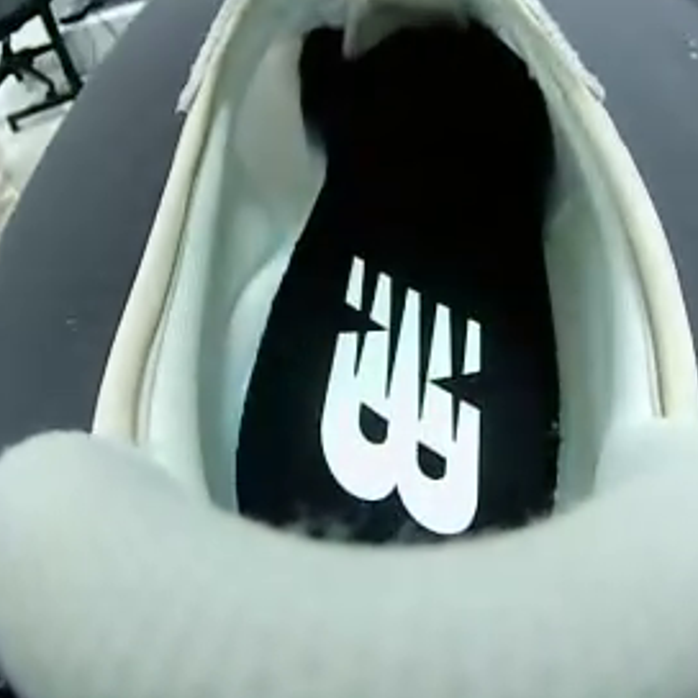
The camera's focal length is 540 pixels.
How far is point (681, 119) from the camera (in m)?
0.217
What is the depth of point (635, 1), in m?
0.300
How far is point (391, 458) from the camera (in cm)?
9.3
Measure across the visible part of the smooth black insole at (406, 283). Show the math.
True size ≈ 5.7 cm
Opposite edges: (283, 283), (545, 283)
Size in pixels = 545 - 283 = 262 px
